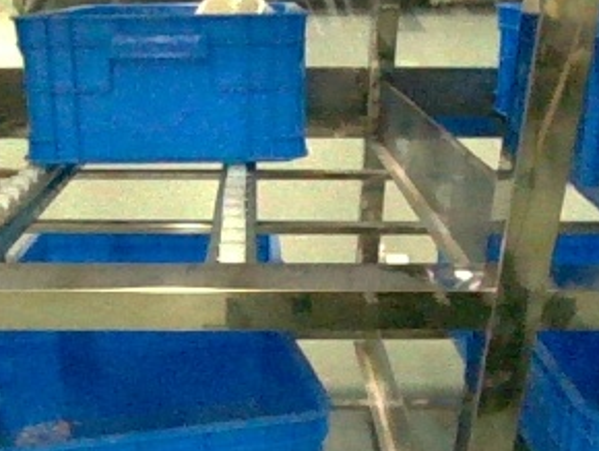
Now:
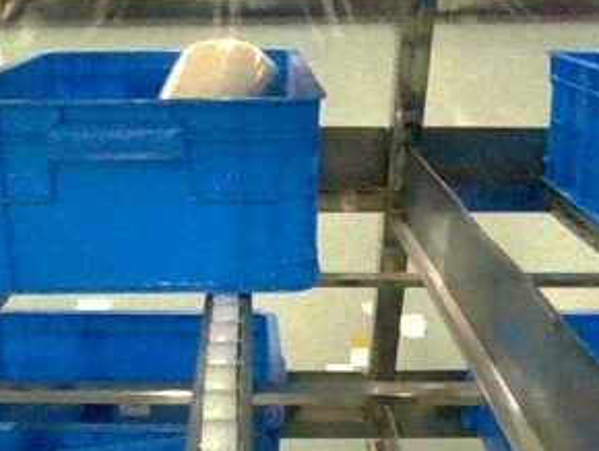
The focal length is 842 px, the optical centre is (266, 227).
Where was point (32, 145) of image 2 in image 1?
[96, 50]
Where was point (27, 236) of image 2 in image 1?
[91, 119]
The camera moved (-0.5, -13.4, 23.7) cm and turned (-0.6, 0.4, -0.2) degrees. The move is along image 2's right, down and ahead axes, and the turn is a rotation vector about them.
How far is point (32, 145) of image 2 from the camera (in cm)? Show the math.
Match in image 1: (96, 50)
Lens distortion: small
With the camera's turn undone = (96, 50) rotated by (0.6, -0.4, 0.2) degrees = (90, 40)
Shift in y = 40 - 145 = -105 px
Pixels from centre = 40 - 227 = -187 px
Depth = (focal length * move down - pixels from centre * move ahead) / shift = (842 * (-13.4) - (-187) * 23.7) / (-105) = (-11282.8 - (-4431.9)) / (-105) = -6850.9 / (-105) = 65.2 cm
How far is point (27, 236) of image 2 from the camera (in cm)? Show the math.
Match in image 1: (91, 119)
Lens distortion: small
With the camera's turn undone = (91, 119) rotated by (0.6, -0.4, 0.2) degrees = (85, 109)
Shift in y = 109 - 236 = -127 px
Pixels from centre = 109 - 227 = -118 px
Depth = (focal length * move down - pixels from centre * move ahead) / shift = (842 * (-13.4) - (-118) * 23.7) / (-127) = (-11282.8 - (-2796.6)) / (-127) = -8486.2 / (-127) = 66.8 cm
